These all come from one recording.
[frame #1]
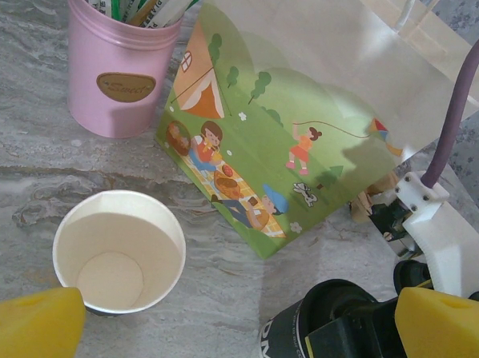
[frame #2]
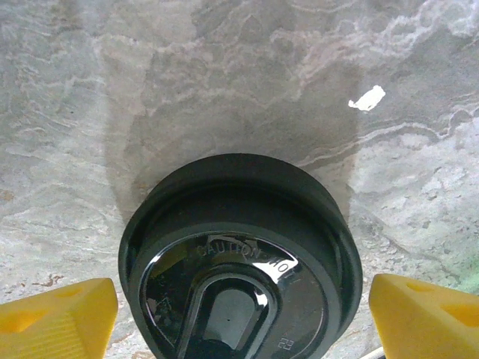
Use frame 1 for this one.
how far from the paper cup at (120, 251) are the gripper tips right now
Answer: Around 24.8 cm, I'd say.
